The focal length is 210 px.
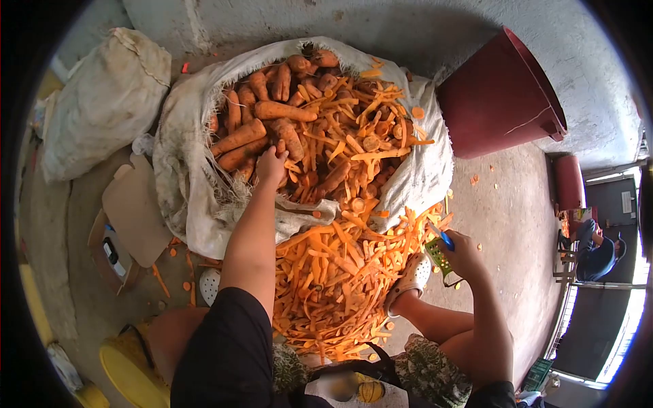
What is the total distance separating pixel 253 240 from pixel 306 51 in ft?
1.990

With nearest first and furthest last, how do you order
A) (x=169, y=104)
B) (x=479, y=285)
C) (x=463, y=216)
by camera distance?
1. (x=479, y=285)
2. (x=169, y=104)
3. (x=463, y=216)

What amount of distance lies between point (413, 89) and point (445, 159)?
0.251 m

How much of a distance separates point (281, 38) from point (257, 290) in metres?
0.894

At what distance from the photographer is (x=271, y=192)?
40.9 centimetres

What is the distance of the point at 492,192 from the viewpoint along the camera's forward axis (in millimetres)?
869

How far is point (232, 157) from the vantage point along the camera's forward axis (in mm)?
495

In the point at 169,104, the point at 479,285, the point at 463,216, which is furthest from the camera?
the point at 463,216

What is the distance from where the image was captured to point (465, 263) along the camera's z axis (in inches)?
11.91

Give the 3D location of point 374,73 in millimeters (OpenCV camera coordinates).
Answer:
(117, -405, 521)

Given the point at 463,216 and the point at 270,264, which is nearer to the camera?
the point at 270,264

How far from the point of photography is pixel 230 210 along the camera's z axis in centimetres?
49.3

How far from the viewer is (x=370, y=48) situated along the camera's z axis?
0.682m

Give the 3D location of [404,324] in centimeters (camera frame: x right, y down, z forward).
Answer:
(26.7, 44.2, 69.6)

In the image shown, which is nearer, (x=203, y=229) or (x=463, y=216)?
(x=203, y=229)

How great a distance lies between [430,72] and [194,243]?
114.6 centimetres

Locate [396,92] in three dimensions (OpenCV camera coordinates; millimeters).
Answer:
(175, -335, 515)

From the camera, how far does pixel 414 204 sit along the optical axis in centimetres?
57.8

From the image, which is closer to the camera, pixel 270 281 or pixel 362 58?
pixel 270 281

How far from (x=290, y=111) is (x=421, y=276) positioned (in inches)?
25.95

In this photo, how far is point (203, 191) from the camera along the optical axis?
483 millimetres

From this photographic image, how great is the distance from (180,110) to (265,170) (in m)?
0.360

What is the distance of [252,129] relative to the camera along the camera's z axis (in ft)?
1.555
